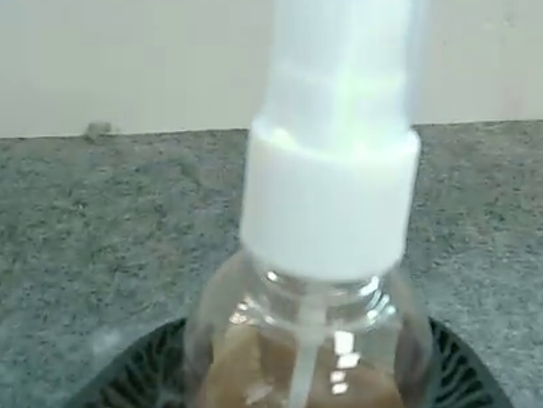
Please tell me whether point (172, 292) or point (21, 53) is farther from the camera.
Point (21, 53)

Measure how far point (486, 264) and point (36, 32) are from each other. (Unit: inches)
8.3 in

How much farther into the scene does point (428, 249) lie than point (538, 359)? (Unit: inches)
1.5 in

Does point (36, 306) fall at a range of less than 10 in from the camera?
Yes

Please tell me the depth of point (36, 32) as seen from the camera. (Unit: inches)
10.3 in

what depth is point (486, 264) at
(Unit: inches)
9.0 in

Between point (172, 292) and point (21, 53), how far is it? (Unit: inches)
5.2 in

